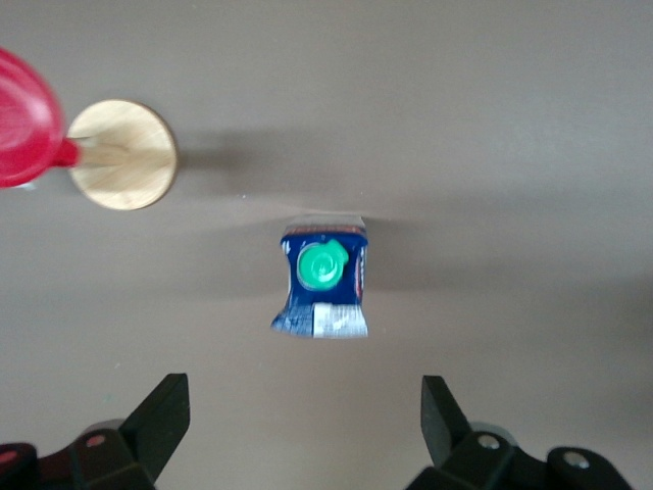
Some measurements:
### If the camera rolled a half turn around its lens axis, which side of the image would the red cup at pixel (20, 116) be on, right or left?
right

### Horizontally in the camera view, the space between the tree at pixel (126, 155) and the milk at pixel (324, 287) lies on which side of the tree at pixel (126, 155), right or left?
right

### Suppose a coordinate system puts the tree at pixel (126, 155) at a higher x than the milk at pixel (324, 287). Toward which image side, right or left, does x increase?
left

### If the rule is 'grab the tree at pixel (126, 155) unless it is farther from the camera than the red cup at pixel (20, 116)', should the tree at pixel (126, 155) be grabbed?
no

